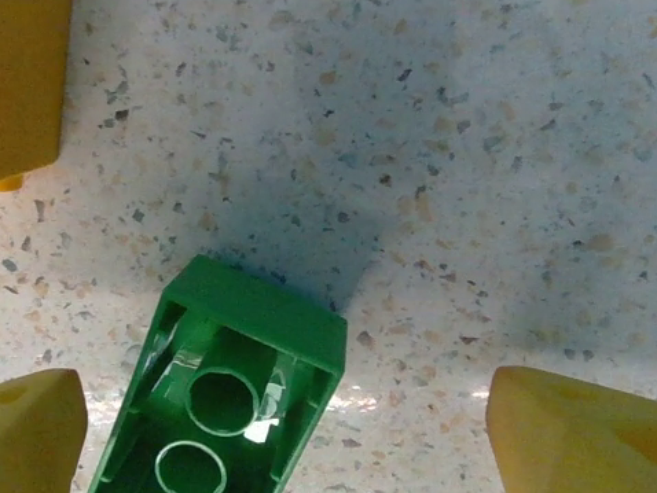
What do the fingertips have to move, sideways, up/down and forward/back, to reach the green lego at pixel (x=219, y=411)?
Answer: Left: 0.012 m / down: 0.003 m / back: 0.000 m
